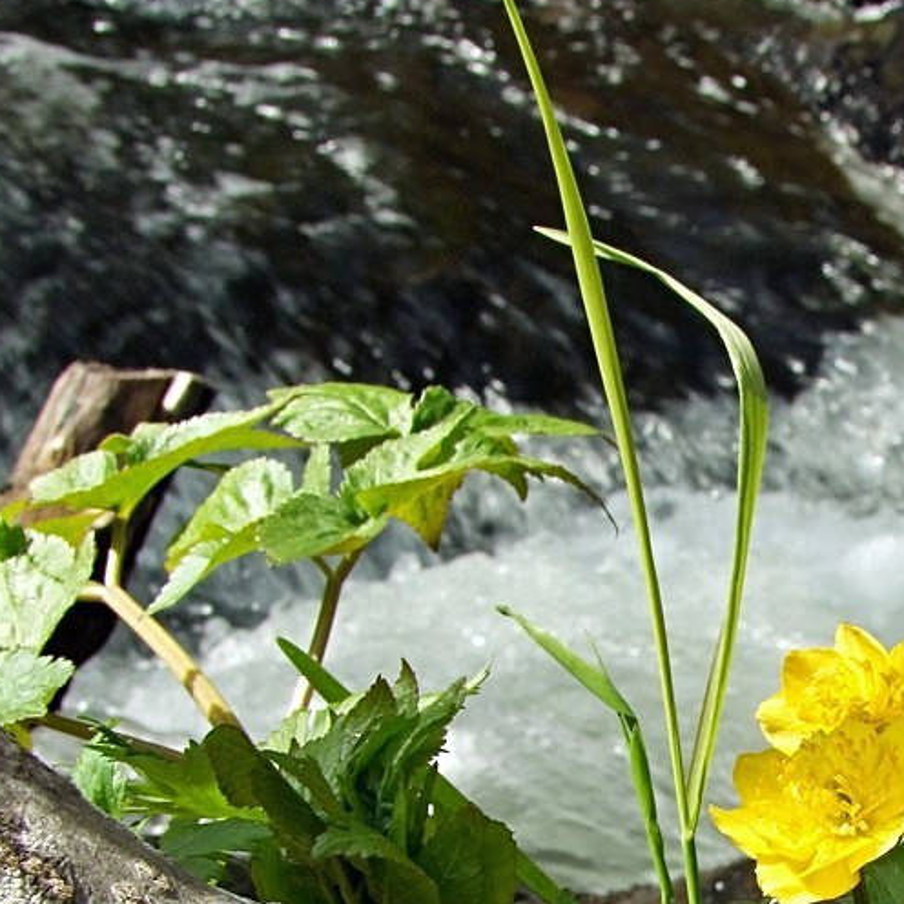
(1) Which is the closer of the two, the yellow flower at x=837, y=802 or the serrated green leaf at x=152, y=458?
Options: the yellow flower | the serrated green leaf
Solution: the yellow flower
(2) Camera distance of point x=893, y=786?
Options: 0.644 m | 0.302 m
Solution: 0.644 m
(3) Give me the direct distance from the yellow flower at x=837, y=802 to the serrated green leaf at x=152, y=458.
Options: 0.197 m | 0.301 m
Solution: 0.301 m
